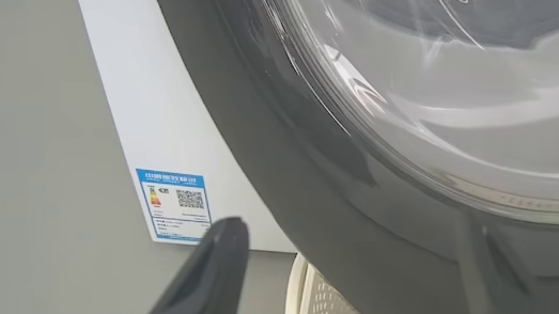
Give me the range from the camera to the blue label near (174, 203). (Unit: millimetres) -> 555 mm
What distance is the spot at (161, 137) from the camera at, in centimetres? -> 49.7 cm
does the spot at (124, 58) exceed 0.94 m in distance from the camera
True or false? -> false
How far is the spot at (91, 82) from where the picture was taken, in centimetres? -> 84.6 cm
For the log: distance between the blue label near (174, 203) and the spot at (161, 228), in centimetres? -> 4.6 cm
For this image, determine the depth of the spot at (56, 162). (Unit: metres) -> 0.723 m
